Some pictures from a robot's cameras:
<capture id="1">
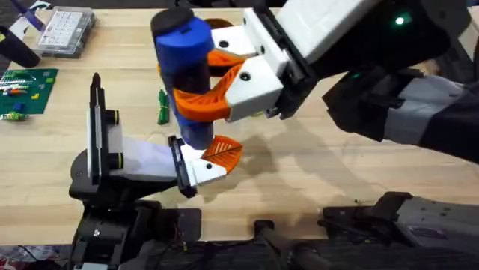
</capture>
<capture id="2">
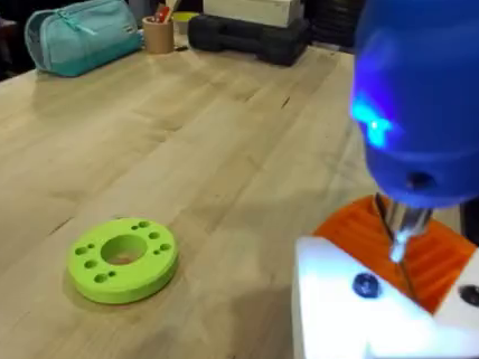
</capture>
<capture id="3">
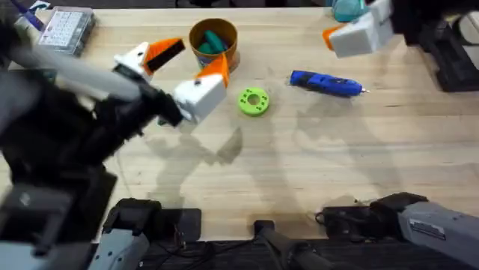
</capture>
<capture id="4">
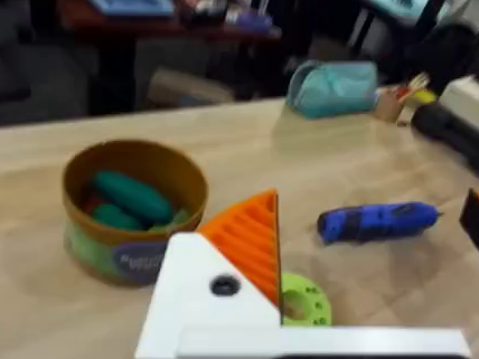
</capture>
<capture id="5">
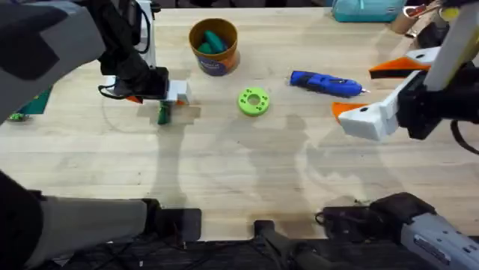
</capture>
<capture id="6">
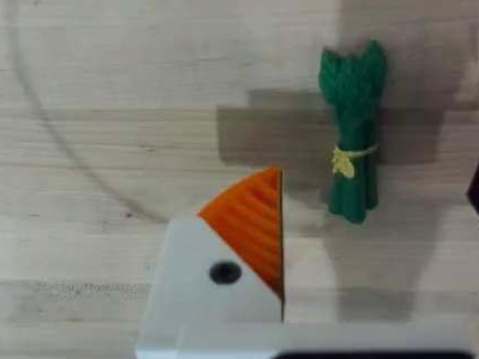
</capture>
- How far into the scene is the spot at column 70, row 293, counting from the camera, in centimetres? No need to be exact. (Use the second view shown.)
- 34cm
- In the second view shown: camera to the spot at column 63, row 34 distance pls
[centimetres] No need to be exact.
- 68cm
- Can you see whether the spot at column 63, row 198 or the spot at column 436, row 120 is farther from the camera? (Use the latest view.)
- the spot at column 63, row 198
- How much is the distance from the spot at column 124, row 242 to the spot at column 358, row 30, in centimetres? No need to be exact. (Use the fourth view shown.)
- 293cm
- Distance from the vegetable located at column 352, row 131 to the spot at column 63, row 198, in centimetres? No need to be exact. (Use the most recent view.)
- 18cm
